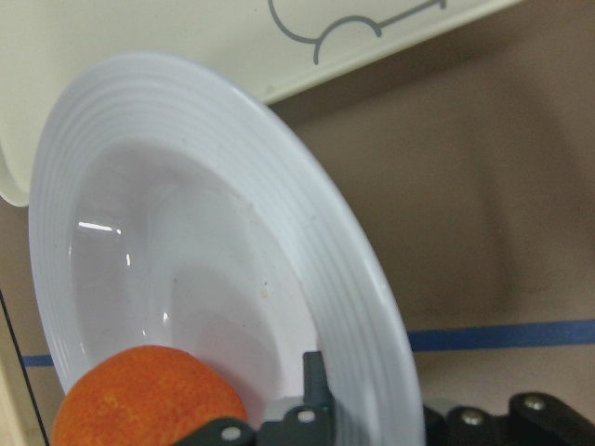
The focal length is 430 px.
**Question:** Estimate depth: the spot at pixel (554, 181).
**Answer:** The camera is separated from the spot at pixel (554, 181) by 16.8 centimeters.

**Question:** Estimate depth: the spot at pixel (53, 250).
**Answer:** The camera is separated from the spot at pixel (53, 250) by 21.9 centimeters.

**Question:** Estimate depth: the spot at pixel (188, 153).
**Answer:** The camera is separated from the spot at pixel (188, 153) by 14.7 centimeters.

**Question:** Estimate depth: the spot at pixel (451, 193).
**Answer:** The camera is separated from the spot at pixel (451, 193) by 18.7 centimeters.

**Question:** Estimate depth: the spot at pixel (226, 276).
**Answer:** The camera is separated from the spot at pixel (226, 276) by 19.1 centimeters.

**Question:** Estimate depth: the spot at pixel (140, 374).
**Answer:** The camera is separated from the spot at pixel (140, 374) by 16.9 centimeters.

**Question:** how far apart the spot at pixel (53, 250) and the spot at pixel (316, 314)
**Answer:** The distance of the spot at pixel (53, 250) from the spot at pixel (316, 314) is about 16.0 centimeters.

